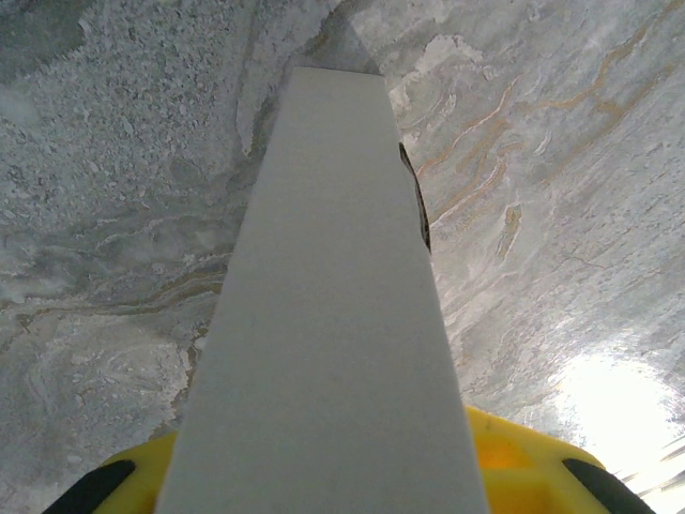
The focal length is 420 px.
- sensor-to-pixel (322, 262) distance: 7 cm
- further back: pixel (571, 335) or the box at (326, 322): pixel (571, 335)
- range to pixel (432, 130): 14 cm
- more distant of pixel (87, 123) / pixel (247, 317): pixel (87, 123)
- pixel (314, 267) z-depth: 7 cm
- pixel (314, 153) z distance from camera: 9 cm
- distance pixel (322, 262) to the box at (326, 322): 1 cm
